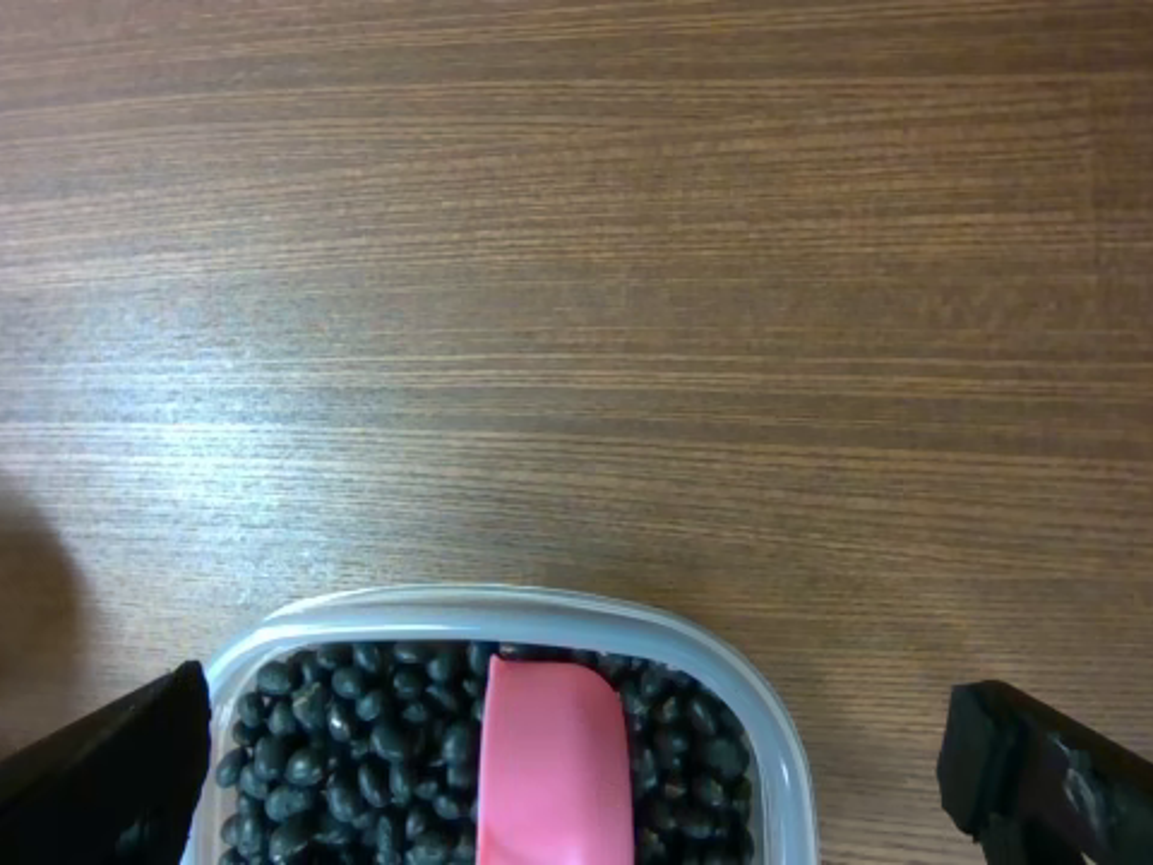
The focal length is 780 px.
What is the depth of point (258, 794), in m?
0.198
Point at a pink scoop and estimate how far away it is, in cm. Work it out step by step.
Position in the image: (556, 794)
Edges: (481, 761), (628, 761)
Span in pixels = 628 − 481 = 147 px
True span ≈ 3.6 cm
Distance = focal length × true span / span in pixels = 780 × 3.6 / 147 = 19.1 cm
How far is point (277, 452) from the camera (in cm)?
28.5
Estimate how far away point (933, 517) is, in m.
0.235
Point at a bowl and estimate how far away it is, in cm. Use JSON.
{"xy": [508, 613], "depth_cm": 18.7}
